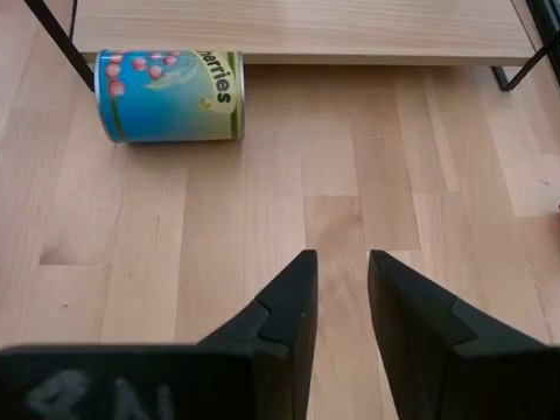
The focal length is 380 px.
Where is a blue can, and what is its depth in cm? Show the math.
Position in the image: (168, 92)
Endpoints: (96, 96), (243, 96)
Apparent size = 243 - 96 = 147 px
Real size ~ 9.7 cm
Distance from the camera = focal length * real size / apparent size = 380 * 9.7 / 147 = 25.1 cm
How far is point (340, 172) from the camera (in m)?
0.327
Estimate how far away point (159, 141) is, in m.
0.312
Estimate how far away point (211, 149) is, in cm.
31.6
